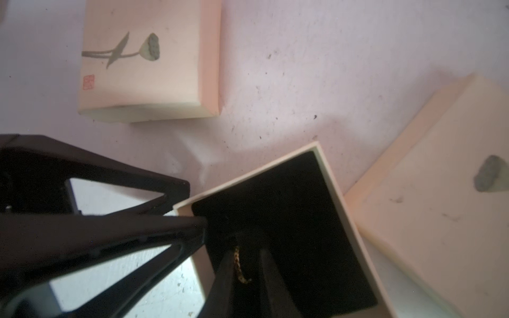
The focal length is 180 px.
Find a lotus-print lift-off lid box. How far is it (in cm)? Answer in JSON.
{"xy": [151, 52], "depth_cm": 11.1}
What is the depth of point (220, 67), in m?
0.139
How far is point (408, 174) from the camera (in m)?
0.109
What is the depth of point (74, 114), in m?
0.167
